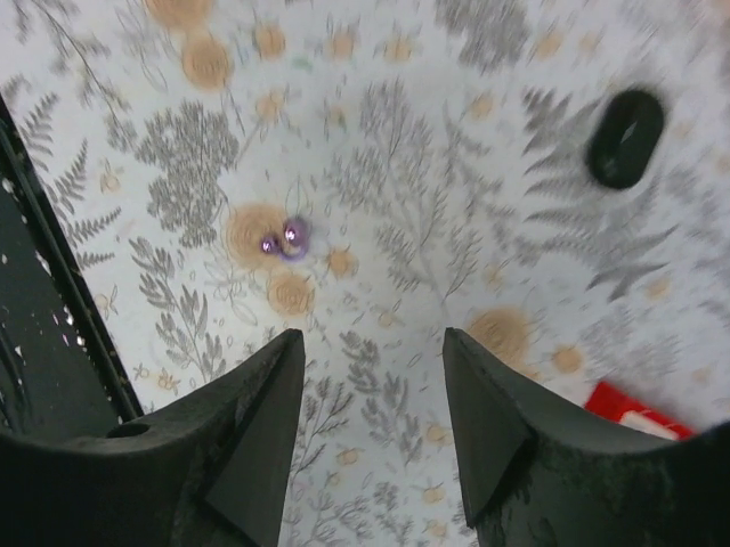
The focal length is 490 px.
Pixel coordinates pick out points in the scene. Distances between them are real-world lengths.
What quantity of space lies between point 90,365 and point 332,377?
0.15 m

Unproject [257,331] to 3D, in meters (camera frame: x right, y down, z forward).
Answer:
(-0.069, 0.037, 0.319)

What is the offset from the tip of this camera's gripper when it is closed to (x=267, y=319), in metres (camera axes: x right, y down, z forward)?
(-0.065, 0.010, 0.170)

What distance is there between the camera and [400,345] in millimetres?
330

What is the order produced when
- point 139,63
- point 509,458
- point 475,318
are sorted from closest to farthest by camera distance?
point 509,458, point 139,63, point 475,318

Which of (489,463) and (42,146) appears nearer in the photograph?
(489,463)

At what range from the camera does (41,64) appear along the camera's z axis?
0.935ft

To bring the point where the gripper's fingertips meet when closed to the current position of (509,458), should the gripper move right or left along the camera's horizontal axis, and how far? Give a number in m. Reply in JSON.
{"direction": "right", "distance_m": 0.020}

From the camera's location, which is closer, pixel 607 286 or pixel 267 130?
pixel 267 130

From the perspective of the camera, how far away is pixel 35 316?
303 millimetres

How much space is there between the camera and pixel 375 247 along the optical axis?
1.045ft

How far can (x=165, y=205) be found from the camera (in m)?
0.30

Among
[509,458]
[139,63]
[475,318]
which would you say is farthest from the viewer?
[475,318]

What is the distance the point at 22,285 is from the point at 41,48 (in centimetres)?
13.9

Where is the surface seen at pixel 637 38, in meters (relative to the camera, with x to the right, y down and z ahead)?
(0.176, -0.153, 0.315)

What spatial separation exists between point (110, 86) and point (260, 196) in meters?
0.11

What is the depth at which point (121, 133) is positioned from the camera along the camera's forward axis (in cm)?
29.4

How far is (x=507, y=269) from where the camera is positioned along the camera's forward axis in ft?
1.08

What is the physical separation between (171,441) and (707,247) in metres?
0.39

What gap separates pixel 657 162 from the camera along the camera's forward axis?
328 millimetres

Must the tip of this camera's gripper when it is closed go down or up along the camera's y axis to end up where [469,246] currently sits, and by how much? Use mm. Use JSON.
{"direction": "up", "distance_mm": 38}

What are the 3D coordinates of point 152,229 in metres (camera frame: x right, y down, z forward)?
(-0.130, -0.027, 0.304)

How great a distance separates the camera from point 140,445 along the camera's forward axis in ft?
0.21

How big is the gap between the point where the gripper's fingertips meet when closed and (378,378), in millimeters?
189

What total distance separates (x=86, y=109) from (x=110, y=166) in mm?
34

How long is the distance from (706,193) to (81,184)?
1.337ft

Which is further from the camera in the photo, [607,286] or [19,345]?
[607,286]
